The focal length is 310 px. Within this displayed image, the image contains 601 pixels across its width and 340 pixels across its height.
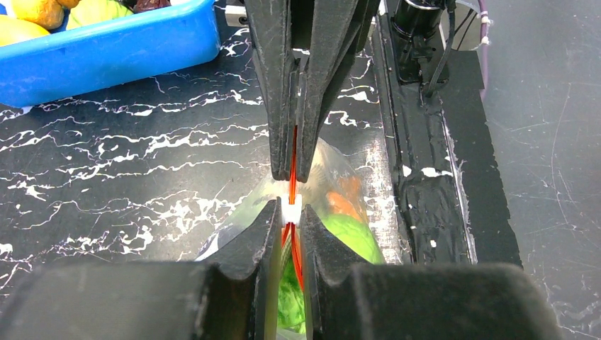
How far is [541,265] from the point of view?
34.6 cm

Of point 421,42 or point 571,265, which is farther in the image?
point 421,42

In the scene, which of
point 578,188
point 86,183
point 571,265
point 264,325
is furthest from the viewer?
point 86,183

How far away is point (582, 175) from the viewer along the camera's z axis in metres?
0.374

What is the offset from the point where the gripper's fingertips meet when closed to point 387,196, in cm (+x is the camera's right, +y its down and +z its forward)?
(11.7, 1.1, 23.3)

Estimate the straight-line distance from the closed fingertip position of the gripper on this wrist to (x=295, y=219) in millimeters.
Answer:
13

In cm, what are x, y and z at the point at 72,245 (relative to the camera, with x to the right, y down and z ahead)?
(-28.8, 9.4, 39.2)

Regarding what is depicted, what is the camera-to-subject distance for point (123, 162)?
0.423m

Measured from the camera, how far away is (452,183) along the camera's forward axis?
38.2 centimetres

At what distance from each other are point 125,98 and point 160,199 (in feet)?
0.572

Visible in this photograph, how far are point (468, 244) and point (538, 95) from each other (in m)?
0.232

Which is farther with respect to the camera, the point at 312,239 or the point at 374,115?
the point at 374,115

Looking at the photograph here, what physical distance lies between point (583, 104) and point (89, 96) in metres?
0.698

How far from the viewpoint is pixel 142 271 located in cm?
3.3

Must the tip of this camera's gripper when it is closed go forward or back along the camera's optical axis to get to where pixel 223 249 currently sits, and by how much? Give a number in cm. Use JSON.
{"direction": "back", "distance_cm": 5.9}

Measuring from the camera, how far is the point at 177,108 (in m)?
0.444

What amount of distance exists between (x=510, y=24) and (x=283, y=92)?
0.496 metres

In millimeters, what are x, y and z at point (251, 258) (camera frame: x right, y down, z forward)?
(-12, 23, 82)

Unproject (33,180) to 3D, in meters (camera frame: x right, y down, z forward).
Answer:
(-0.368, 0.010, 0.425)

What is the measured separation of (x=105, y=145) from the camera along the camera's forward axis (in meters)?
0.434

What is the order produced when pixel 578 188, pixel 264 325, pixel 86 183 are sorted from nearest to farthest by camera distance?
1. pixel 264 325
2. pixel 578 188
3. pixel 86 183

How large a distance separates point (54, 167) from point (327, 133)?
389 mm

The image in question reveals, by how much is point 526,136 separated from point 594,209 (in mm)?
112

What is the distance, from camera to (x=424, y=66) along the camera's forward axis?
1.389ft

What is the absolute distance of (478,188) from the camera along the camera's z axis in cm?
37.6

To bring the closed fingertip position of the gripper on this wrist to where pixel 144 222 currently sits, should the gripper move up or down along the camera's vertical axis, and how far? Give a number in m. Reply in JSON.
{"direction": "down", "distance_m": 0.046}

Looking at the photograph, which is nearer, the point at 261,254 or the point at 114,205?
the point at 261,254
